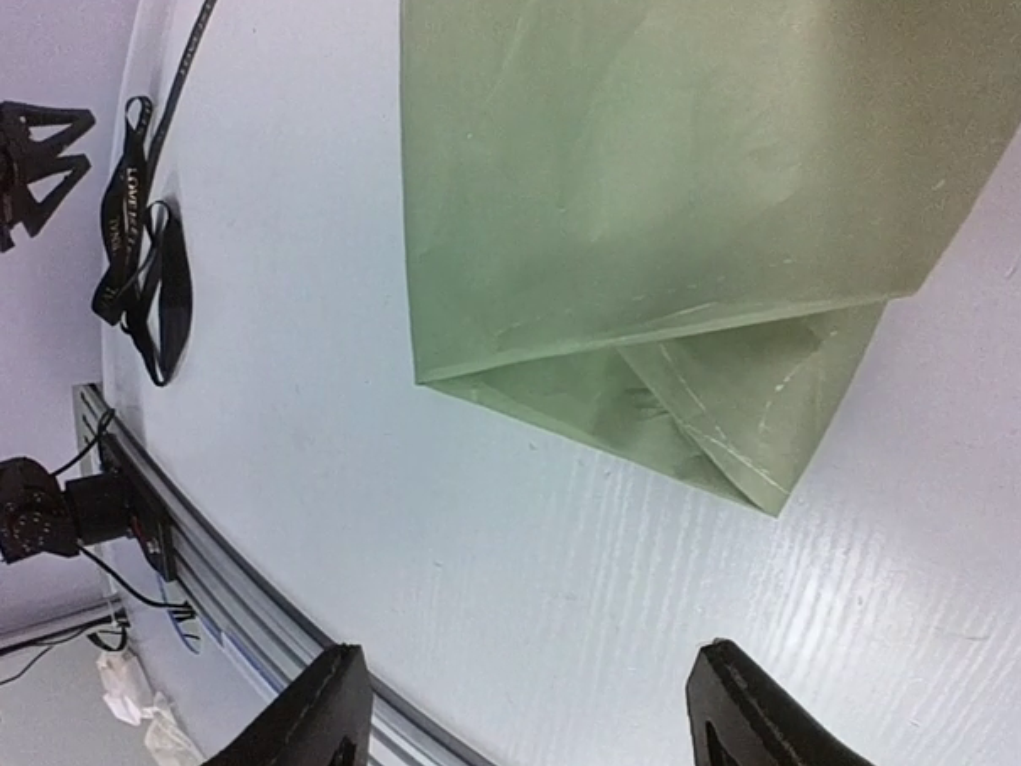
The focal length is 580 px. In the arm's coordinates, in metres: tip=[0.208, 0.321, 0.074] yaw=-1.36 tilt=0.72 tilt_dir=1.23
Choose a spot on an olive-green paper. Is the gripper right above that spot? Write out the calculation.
Olive-green paper: at (680, 183)
Going straight down, the gripper lands at: (701, 536)
Error right in the image ≈ 0.007 m, after correcting for the viewing angle (in raw pixels, the point is left of the landing spot)
Error up in the image ≈ 0.090 m
Image right, in the arm's axes = (cos(yaw), sin(yaw)) = (cos(-1.36), sin(-1.36)) = (0.209, -0.978)
Image up, in the arm's axes = (-sin(yaw), cos(yaw)) = (0.978, 0.209)
Move = error right × image right + error up × image up = 0.007 × (0.209, -0.978) + 0.090 × (0.978, 0.209) = (0.089, 0.012) m
New position = tip + move = (0.208, 0.321) + (0.089, 0.012) = (0.297, 0.333) m
Length of the move = √(0.089² + 0.012²) = 0.090 m
Lined up (within 0.02 m)? 0.090 ≥ 0.02, so no
